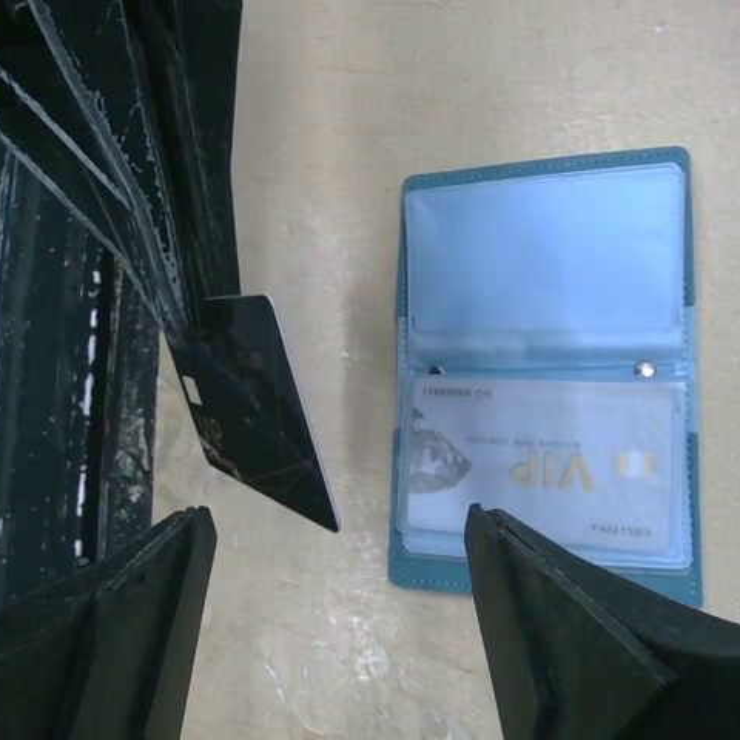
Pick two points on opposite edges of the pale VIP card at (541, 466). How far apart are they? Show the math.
Actual span ~ 9.3 cm
Edge pixels: (403, 463), (683, 470)
Span in the image = sqrt((683 - 403)**2 + (470 - 463)**2) = 280 px
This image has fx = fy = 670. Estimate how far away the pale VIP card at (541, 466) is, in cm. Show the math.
Distance from the camera = focal length * actual span / span in the image = 670 * 9.3 / 280 = 22.3 cm
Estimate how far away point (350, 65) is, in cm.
29.1
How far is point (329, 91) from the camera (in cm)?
29.3
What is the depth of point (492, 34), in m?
0.27
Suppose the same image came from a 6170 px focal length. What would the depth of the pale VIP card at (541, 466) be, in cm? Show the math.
Distance from the camera = focal length * actual span / span in the image = 6170 * 9.3 / 280 = 204.9 cm
